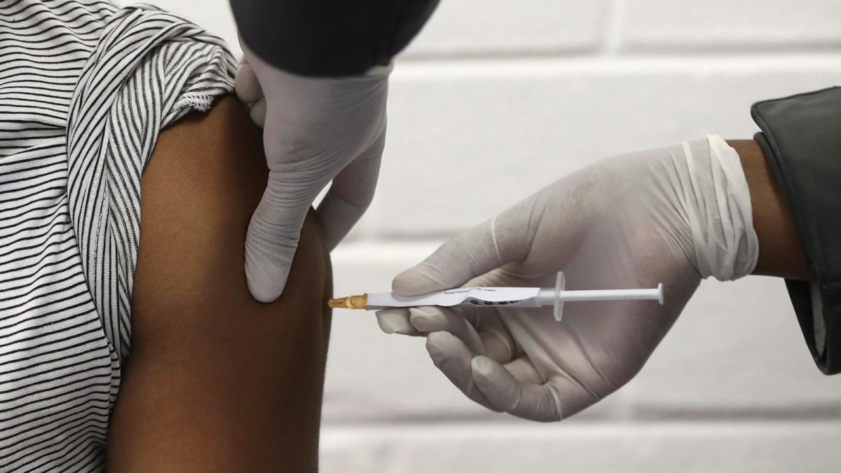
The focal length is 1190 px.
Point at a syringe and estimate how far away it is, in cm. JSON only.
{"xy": [497, 297], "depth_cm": 52.2}
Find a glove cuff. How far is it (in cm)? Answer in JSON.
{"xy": [718, 209], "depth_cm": 56.6}
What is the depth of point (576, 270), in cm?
60.0
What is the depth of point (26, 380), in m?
0.444
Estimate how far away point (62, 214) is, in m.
0.460
